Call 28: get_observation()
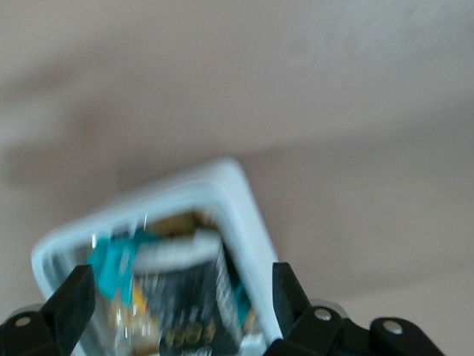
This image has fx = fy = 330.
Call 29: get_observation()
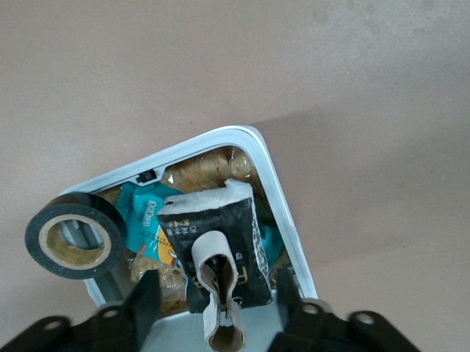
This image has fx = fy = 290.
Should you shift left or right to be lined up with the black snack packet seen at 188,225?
Left, judging by the image.
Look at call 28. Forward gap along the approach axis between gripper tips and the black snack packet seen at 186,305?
The black snack packet seen at 186,305: 6.5 centimeters.
